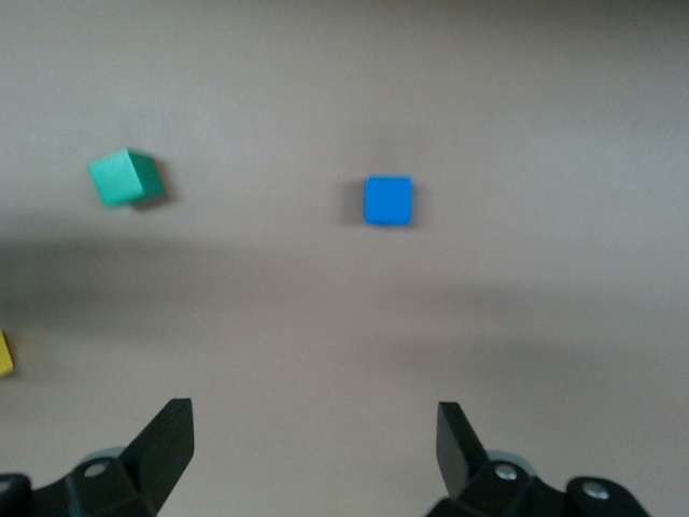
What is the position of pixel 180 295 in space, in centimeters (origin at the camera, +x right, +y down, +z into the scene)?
(-20.6, 4.4, 51.3)

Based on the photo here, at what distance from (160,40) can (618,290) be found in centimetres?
61.9

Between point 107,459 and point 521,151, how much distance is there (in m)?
0.495

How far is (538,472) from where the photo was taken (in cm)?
54.6

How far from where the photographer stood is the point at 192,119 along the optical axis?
0.482 meters

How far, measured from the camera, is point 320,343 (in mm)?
521

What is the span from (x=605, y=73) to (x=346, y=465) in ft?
1.880

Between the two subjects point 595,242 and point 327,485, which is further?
point 327,485

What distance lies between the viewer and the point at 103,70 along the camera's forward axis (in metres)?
0.475

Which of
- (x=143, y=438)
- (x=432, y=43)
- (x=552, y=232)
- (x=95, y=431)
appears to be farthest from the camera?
(x=95, y=431)

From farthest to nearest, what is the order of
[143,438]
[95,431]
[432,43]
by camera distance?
1. [95,431]
2. [432,43]
3. [143,438]

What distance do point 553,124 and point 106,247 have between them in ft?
1.816

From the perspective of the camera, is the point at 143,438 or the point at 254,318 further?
the point at 254,318

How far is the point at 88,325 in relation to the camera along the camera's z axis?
0.520m

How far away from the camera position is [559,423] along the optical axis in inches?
21.08

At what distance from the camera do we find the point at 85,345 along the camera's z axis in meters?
0.524

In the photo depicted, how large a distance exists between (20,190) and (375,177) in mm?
425

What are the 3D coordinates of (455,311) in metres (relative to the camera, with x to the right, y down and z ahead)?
(0.134, 0.064, 0.514)

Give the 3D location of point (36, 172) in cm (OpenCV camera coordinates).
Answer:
(-37.1, -10.4, 49.2)

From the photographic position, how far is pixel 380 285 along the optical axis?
0.510m

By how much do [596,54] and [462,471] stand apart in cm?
52.3

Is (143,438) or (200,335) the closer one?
(143,438)

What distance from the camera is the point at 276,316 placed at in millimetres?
516
